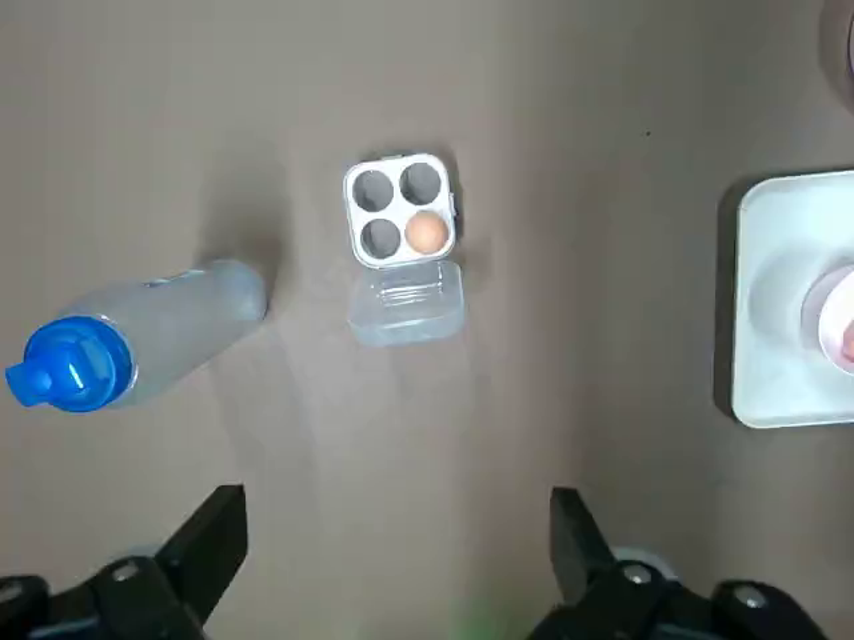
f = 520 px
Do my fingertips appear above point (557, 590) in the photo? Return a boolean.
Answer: True.
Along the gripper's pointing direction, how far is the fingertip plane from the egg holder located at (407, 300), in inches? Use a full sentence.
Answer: In the gripper's forward direction, the gap from the tips to the egg holder located at (407, 300) measures 14.8 in.
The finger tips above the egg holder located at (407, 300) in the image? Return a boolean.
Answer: False.
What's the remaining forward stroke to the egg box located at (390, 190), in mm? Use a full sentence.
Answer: Along the tool axis, the egg box located at (390, 190) sits beyond the tool tip by 381 mm.
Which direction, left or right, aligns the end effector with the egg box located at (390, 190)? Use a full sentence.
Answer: To bring the tool in line with the egg box located at (390, 190), nudge it left.
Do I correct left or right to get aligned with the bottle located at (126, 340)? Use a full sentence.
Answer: The bottle located at (126, 340) lies to the gripper's left.
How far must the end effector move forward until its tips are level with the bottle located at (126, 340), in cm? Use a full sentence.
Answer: Projected onto the approach axis, the distance from the fingertips to the bottle located at (126, 340) comes to 18.5 cm.
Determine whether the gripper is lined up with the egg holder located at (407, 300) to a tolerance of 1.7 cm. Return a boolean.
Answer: false
